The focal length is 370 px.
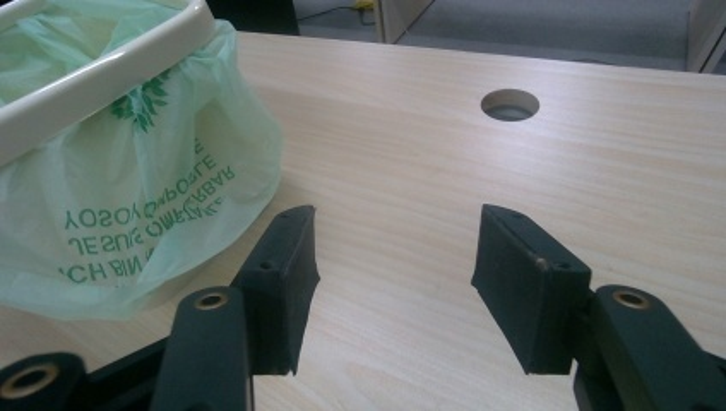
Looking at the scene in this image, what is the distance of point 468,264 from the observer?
0.240 metres

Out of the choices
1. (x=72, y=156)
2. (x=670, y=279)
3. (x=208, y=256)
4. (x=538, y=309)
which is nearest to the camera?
(x=538, y=309)

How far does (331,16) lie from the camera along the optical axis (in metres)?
2.090

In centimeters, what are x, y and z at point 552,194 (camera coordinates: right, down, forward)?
(13.6, -0.9, 26.5)

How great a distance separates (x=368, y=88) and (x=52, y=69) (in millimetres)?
264

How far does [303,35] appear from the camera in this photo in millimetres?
1986

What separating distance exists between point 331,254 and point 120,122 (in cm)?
14.7

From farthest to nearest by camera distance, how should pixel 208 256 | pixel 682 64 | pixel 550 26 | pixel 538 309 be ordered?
pixel 550 26 → pixel 682 64 → pixel 208 256 → pixel 538 309

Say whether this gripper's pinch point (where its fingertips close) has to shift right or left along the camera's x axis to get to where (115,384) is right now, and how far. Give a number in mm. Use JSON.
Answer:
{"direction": "left", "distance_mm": 49}

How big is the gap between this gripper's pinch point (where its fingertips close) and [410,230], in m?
0.154

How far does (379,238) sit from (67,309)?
176 millimetres

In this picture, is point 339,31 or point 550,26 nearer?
point 550,26

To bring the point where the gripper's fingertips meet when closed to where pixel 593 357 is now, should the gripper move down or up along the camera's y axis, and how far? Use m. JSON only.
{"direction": "down", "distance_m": 0.019}

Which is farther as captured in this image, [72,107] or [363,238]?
[363,238]

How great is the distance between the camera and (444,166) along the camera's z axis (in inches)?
11.82

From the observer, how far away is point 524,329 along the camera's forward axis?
7.8cm

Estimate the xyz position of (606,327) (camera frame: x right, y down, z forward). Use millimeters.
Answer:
(41, 20, 61)

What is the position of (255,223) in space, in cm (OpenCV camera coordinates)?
(-8.3, 1.2, 29.1)

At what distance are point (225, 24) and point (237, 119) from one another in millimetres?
53

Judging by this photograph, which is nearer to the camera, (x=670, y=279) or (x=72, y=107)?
(x=72, y=107)

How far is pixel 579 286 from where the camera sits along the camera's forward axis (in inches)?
2.78

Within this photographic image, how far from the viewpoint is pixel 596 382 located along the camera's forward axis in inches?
2.62

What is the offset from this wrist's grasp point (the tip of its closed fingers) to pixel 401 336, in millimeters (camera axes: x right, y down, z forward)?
(14, 67, 104)

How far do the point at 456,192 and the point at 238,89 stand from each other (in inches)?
6.57

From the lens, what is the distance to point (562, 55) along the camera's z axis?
58.62 inches

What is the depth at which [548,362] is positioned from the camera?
0.076m

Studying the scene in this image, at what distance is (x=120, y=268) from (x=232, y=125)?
0.102m
